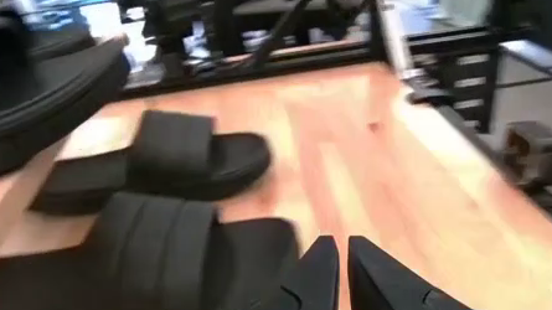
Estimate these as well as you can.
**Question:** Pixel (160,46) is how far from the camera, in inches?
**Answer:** 28.6 in

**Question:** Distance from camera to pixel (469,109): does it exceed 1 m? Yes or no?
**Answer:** No

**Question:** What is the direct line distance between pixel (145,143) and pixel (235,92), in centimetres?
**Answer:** 31.2 cm

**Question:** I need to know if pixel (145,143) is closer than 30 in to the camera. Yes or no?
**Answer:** Yes

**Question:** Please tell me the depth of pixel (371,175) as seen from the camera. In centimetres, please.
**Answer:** 41.7 cm

